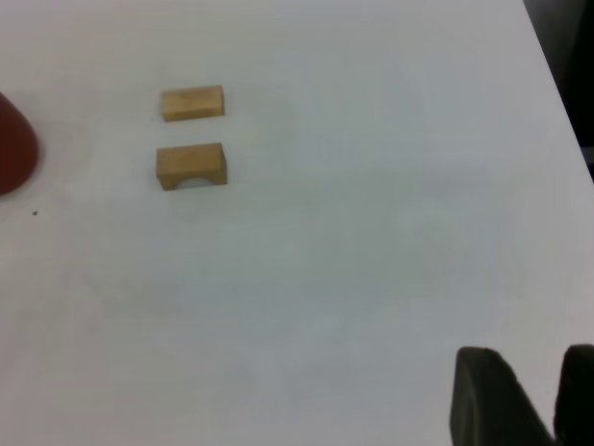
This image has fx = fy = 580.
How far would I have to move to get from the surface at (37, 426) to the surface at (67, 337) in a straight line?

2.9 in.

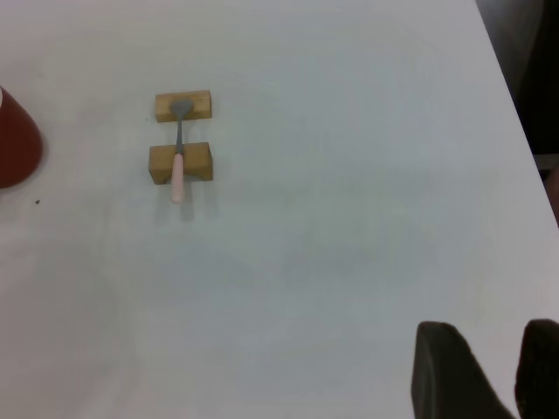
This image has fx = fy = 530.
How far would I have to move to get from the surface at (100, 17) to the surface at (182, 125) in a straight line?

8.8 in.

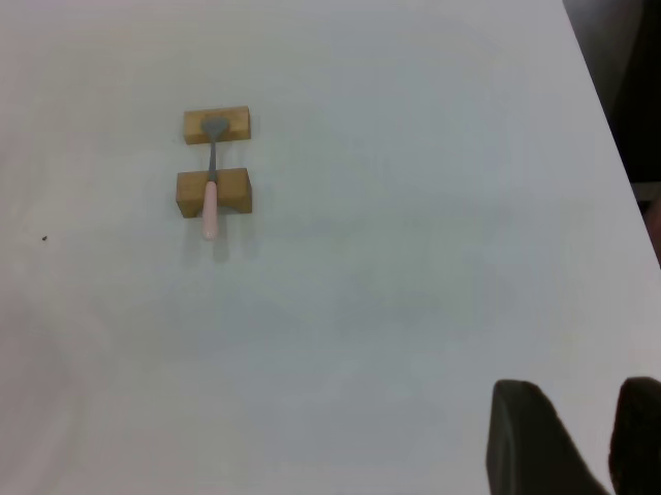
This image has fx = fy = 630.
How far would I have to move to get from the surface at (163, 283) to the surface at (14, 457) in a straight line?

6.6 in.

